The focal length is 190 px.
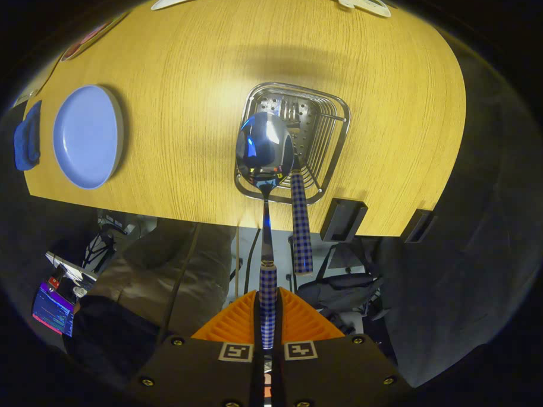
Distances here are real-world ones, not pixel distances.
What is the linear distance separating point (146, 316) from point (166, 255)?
0.227 meters

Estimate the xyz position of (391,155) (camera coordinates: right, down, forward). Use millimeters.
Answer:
(159, -75, 218)

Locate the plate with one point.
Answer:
(88,136)

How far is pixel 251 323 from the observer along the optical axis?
87 millimetres

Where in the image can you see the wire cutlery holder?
(313, 141)

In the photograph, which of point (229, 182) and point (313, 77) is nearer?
point (313, 77)

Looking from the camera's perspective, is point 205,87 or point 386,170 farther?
point 386,170

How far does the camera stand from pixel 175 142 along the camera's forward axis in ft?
0.705

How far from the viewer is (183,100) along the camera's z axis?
18.5 centimetres

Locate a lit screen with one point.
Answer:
[53,311]

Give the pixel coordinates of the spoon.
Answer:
(264,148)

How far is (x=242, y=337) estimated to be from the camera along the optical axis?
2.86 inches

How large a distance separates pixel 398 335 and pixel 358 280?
1.476 feet

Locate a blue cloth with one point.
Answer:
(28, 138)

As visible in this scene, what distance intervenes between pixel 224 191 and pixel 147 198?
0.438 feet

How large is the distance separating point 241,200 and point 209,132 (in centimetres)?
11.2

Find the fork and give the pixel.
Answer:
[302, 222]

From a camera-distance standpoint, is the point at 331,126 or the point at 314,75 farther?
the point at 331,126

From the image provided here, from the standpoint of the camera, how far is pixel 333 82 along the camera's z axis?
16.6 cm

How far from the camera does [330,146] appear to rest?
21.6cm

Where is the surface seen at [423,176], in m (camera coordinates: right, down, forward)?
(0.236, -0.053, 0.233)

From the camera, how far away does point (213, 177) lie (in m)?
0.244

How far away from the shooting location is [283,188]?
25.4 centimetres
